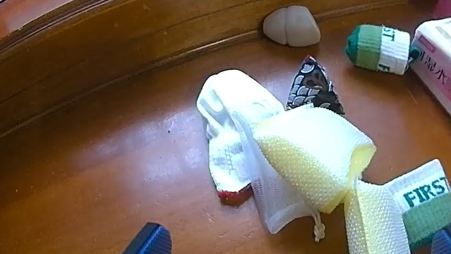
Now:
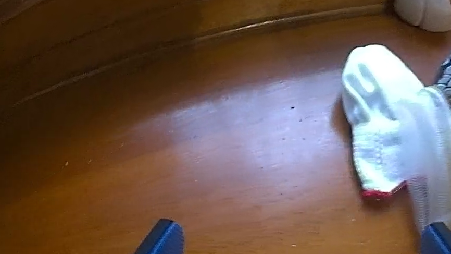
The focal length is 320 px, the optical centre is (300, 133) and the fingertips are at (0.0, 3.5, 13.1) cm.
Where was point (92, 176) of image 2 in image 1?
[34, 198]
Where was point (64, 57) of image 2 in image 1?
[10, 108]
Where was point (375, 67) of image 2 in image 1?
[223, 90]
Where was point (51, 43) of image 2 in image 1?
out of view
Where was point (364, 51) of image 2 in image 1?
[216, 78]
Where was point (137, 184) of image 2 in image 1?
[63, 201]
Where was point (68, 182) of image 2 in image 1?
[18, 204]
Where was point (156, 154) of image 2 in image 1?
[75, 177]
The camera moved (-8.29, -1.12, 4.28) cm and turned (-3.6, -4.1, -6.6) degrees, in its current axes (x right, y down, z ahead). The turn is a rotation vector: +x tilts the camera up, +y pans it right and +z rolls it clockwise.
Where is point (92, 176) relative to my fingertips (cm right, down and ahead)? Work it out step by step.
Match in image 1: (34, 198)
Lens distortion: too large to triangulate
Estimated depth ≈ 17.5 cm
Right of the camera ≈ -13.5 cm
Down from the camera ≈ 2.8 cm
Offset = (right, down, depth) − fingertips = (-13.5, 2.8, 17.5) − (0.0, 3.5, 13.1) = (-13.5, -0.7, 4.4) cm
Between the fingers? no
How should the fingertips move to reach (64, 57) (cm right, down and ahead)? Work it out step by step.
Match in image 1: (10, 108)
Lens distortion: too large to triangulate
Estimated depth ≈ 18.6 cm
Right of the camera ≈ -17.7 cm
Down from the camera ≈ -5.7 cm
Offset = (right, down, depth) − fingertips = (-17.7, -5.7, 18.6) − (0.0, 3.5, 13.1) = (-17.7, -9.2, 5.5) cm
Between the fingers? no
